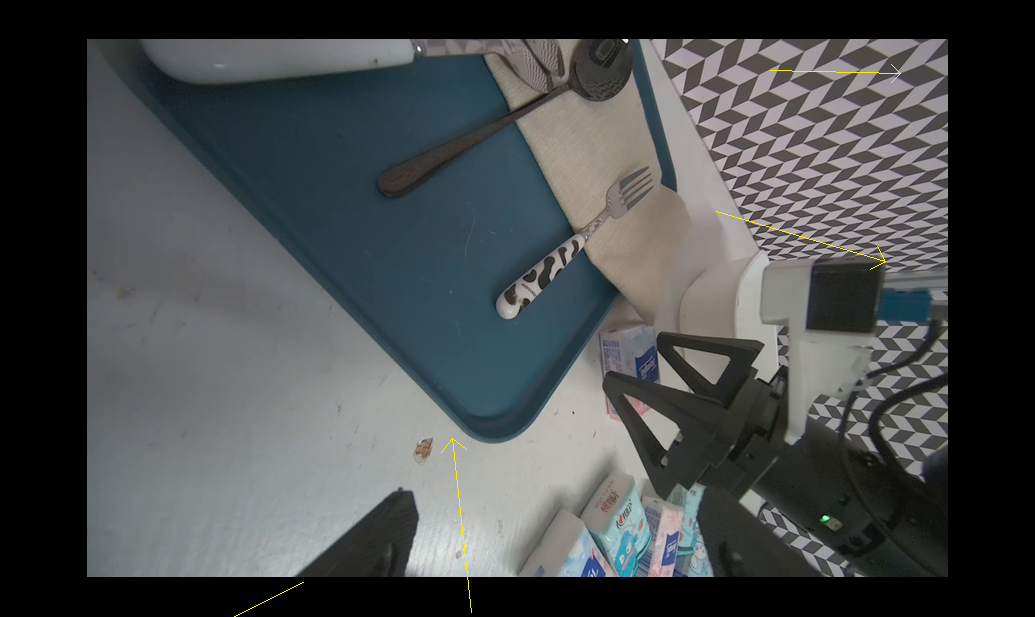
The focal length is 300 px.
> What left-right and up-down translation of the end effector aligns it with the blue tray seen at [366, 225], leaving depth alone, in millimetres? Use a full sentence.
The offset is 79 millimetres to the left and 62 millimetres up.
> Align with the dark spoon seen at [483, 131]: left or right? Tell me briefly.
Left, judging by the image.
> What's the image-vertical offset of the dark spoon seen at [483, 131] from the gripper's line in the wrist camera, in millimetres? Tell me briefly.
That's 101 millimetres up, gripper frame.
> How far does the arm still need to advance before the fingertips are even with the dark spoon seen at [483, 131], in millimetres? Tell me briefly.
Around 136 millimetres to go.
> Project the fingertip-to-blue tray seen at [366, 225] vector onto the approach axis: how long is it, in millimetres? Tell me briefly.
81 millimetres.
